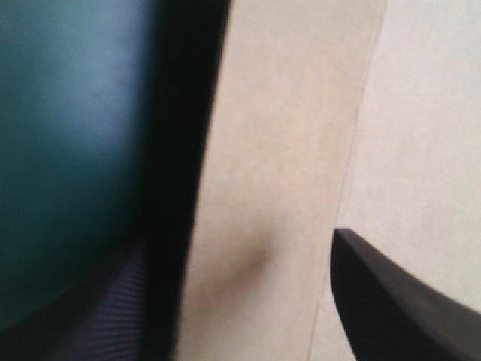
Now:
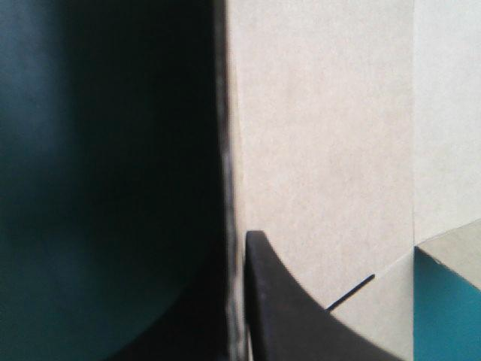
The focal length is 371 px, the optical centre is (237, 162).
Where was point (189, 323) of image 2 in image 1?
on the gripper
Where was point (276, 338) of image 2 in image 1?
on the gripper
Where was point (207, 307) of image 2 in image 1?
on the gripper
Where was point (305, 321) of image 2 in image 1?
on the gripper
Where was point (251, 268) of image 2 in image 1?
on the gripper
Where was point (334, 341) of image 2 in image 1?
on the gripper
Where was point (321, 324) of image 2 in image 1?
on the gripper
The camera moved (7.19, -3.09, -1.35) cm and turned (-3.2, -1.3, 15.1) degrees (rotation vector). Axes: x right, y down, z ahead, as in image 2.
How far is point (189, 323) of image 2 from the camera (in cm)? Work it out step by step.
Same point in image 1: it moves with the camera, so can't triangulate
Depth ≈ 7.0 cm
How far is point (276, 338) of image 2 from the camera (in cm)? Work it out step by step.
Same point in image 1: it moves with the camera, so can't triangulate
Depth ≈ 6.4 cm
